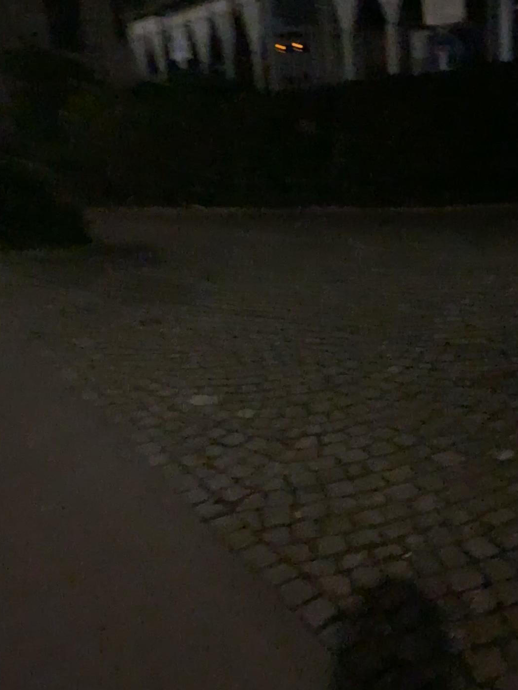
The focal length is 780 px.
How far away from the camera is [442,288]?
4843mm

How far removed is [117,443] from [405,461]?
1138mm

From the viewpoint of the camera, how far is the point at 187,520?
2519 mm

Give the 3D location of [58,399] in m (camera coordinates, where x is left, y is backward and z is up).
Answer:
(0.92, -3.60, -0.25)

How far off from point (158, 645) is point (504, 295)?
325cm

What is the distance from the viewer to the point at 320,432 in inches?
120

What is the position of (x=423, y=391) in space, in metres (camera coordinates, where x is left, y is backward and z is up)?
(-0.70, -3.31, -0.20)

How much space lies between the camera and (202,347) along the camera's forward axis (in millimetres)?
4146

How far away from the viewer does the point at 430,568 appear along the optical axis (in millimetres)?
2138

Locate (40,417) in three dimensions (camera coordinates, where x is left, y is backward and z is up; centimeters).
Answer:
(95, -342, -32)

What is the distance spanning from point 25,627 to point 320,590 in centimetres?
80

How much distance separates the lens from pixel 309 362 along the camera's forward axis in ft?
12.4

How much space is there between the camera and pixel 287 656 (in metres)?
1.89

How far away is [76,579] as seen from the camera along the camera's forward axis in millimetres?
2271

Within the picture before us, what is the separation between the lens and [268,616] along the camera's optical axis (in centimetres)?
203

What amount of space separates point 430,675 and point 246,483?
1.07 m
